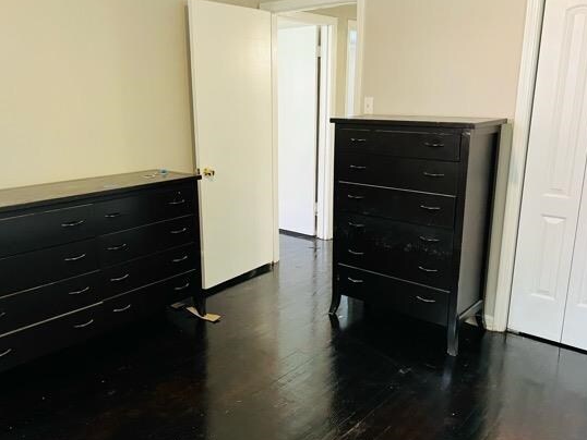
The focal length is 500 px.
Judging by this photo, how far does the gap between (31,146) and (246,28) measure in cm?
172

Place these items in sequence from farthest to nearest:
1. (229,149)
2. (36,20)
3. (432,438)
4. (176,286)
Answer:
(229,149)
(176,286)
(36,20)
(432,438)

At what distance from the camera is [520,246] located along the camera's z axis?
2.99m

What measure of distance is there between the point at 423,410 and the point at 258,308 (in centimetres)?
141

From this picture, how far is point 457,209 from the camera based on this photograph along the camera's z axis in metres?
2.66

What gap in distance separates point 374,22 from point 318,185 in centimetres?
191

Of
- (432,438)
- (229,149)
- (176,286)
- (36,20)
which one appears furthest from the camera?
(229,149)

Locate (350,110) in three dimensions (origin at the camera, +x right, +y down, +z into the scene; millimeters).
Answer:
(550, -1056, 4833)

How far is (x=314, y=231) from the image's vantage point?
16.7 feet

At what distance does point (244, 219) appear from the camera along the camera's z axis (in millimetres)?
3893

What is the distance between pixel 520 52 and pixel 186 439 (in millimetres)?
2603

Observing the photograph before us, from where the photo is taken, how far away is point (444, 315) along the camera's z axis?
2816mm

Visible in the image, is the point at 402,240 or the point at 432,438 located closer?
the point at 432,438

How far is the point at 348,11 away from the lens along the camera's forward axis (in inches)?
182

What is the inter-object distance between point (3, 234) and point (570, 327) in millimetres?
3014

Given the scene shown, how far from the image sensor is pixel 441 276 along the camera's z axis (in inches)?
110

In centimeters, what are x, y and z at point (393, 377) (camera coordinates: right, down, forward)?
(51, 81, 261)

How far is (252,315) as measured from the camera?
131 inches

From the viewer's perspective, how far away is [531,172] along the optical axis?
9.45 feet

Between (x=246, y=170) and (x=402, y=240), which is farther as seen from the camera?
(x=246, y=170)

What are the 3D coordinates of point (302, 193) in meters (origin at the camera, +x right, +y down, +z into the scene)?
(0.09, -0.27, 5.03)

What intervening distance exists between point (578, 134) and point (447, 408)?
160 centimetres

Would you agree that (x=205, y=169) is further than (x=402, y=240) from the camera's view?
Yes
